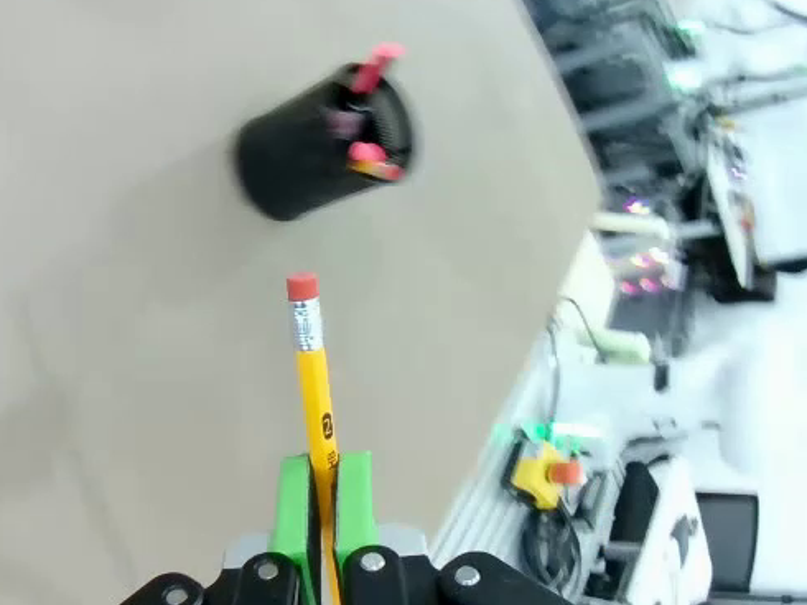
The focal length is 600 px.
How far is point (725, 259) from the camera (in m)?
2.521
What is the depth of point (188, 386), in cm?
37.1
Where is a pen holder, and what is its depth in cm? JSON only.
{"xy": [323, 140], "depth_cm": 34.5}
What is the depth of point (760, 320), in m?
3.012
